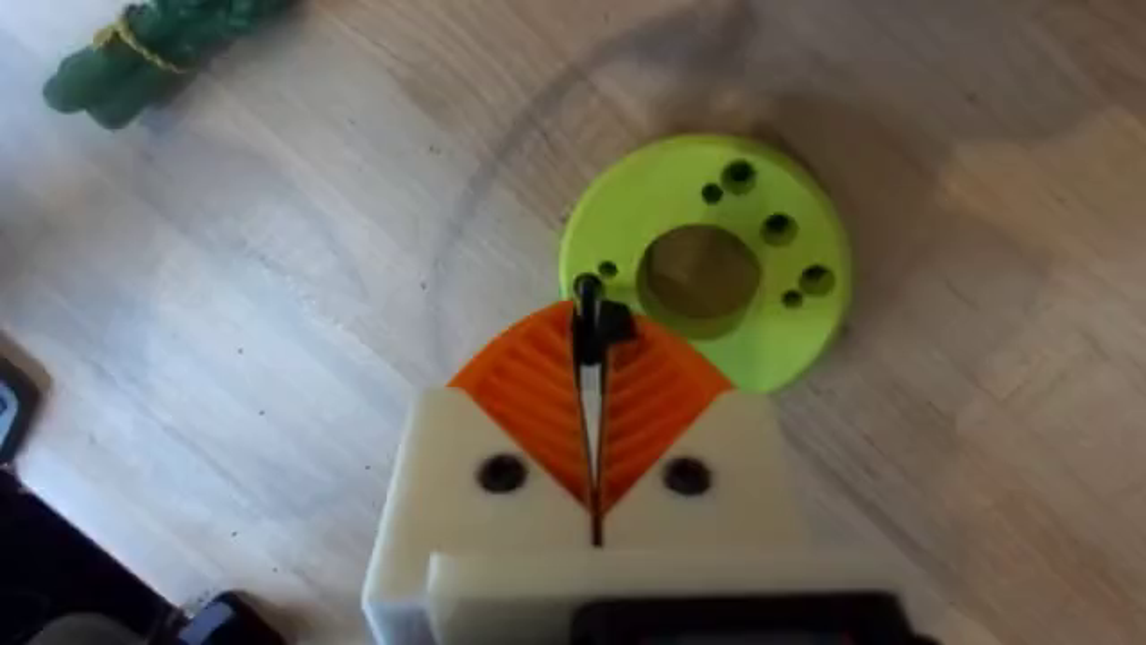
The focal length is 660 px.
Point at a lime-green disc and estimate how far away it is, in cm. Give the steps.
Position in the image: (699, 181)
Edge pixels: (593, 182), (844, 313)
Size in the image = sqrt((844 - 593)^2 + (313 - 182)^2) = 283 px
Actual size: about 8.8 cm
Distance = focal length * actual size / size in the image = 660 * 8.8 / 283 = 20.5 cm
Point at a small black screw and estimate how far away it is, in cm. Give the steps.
Position in the image: (504, 473)
Edge pixels: (477, 473), (525, 473)
Size in the image = 525 - 477 = 48 px
Actual size: about 1.1 cm
Distance = focal length * actual size / size in the image = 660 * 1.1 / 48 = 15.1 cm
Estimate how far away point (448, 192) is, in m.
0.236
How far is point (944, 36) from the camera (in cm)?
19.3
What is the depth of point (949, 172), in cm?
20.4
